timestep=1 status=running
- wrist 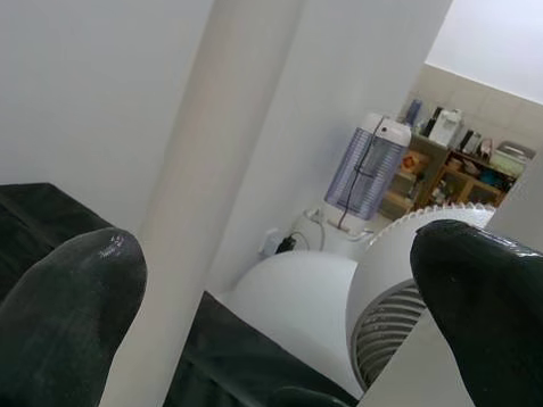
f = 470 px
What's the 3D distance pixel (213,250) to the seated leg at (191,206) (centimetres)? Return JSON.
{"result_cm": 2.4}
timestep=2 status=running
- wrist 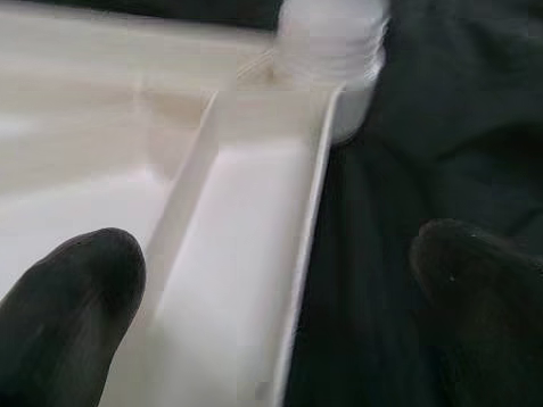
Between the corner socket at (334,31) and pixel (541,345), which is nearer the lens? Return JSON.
{"result": "pixel (541,345)"}
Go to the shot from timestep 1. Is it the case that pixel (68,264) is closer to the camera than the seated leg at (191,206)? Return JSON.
{"result": true}
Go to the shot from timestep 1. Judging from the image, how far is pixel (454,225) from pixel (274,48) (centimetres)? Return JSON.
{"result_cm": 10.5}
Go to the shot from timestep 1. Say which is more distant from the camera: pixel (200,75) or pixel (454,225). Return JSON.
{"result": "pixel (200,75)"}
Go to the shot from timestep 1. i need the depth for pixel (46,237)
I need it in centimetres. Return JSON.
{"result_cm": 51.8}
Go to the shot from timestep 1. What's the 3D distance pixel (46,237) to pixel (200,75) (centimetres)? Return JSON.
{"result_cm": 42.4}
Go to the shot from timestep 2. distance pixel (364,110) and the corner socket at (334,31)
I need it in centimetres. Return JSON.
{"result_cm": 4.2}
